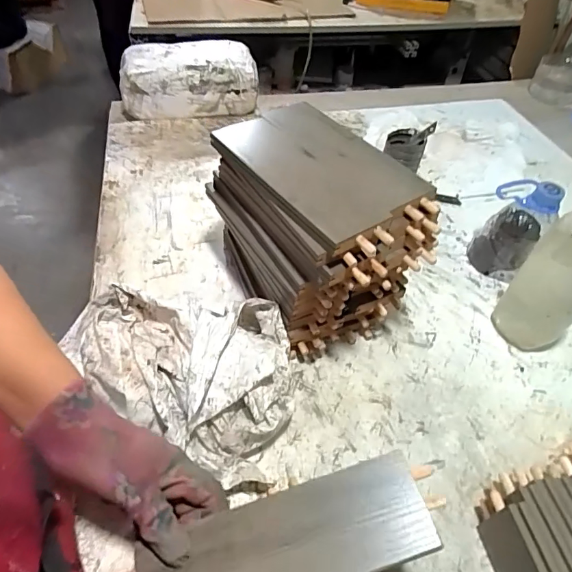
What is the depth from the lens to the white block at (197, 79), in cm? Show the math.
Opposite edges: (120, 82), (258, 76)
Physical size parallel to the image plane ≈ 26.2 cm
Size in pixels = √((258 − 120)² + (82 − 76)²) = 138 px
Focal length ≈ 440 px
Depth = focal length × physical size ÷ size in pixels = 440 × 26.2 ÷ 138 = 83.5 cm
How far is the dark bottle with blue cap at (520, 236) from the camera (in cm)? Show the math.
Opposite edges: (538, 181), (490, 276)
Physical size parallel to the image plane ≈ 13.6 cm
Size in pixels = √((538 − 490)² + (276 − 181)²) = 106 px
Depth = focal length × physical size ÷ size in pixels = 440 × 13.6 ÷ 106 = 56.5 cm
